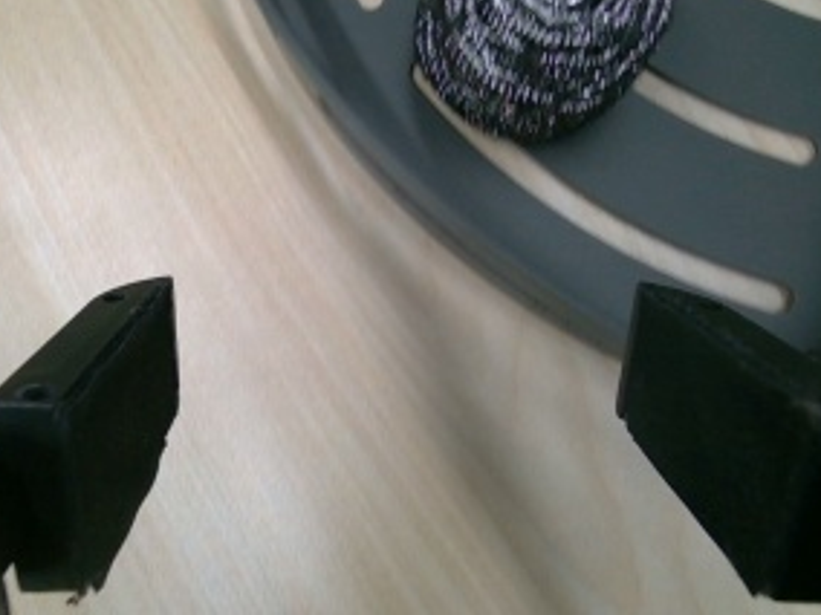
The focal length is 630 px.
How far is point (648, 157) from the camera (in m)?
0.172
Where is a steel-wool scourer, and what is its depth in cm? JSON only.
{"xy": [542, 30], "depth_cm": 14.0}
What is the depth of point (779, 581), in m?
0.068
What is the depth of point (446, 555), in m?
0.169
